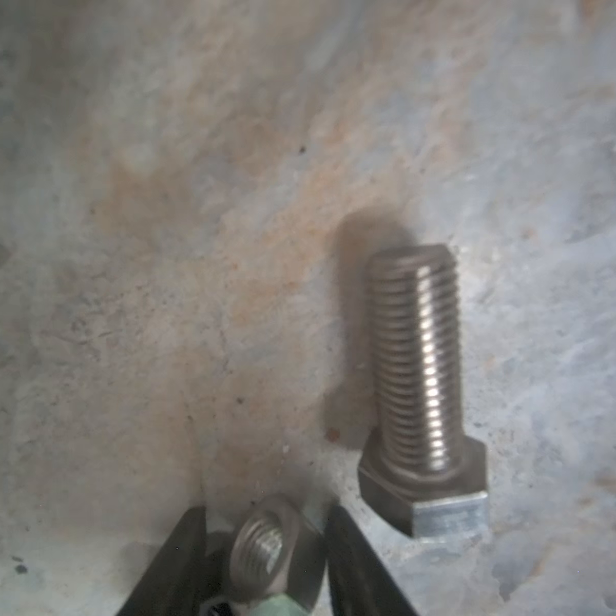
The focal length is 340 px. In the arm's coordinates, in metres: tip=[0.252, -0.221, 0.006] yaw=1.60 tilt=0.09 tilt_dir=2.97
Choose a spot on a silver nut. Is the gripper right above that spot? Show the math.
Silver nut: pixel (265, 550)
Where the gripper would land: (263, 526)
Gap right in the image ≈ 0.000 m
Gap up in the image ≈ 0.004 m
Image right, in the arm's axes = (cos(yaw), sin(yaw)) = (cos(1.60), sin(1.60)) = (-0.029, 1.000)
Image up, in the arm's axes = (-sin(yaw), cos(yaw)) = (-1.000, -0.029)
Move = gap right × image right + gap up × image up = 0.000 × (-0.029, 1.000) + 0.004 × (-1.000, -0.029) = (-0.004, 0.000) m
Target = tip + move = (0.252, -0.221) + (-0.004, 0.000) = (0.248, -0.221) m
Distance to move = √((-0.004)² + 0.000²) = 0.004 m
Lined up (within 0.02 m)? 0.004 < 0.02, so yes
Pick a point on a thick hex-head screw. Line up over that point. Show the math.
Thick hex-head screw: pixel (416, 362)
Where the gripper would land: (263, 526)
Gap right in the image ≈ 0.029 m
Gap up in the image ≈ 0.052 m
Image right, in the arm's axes = (cos(yaw), sin(yaw)) = (cos(1.60), sin(1.60)) = (-0.029, 1.000)
Image up, in the arm's axes = (-sin(yaw), cos(yaw)) = (-1.000, -0.029)
Move = gap right × image right + gap up × image up = 0.029 × (-0.029, 1.000) + 0.052 × (-1.000, -0.029) = (-0.053, 0.027) m
Target = tip + move = (0.252, -0.221) + (-0.053, 0.027) = (0.199, -0.194) m
Distance to move = √((-0.053)² + 0.027²) = 0.059 m
Lined up to begin with (within 0.02 m)? 0.059 ≥ 0.02, so no
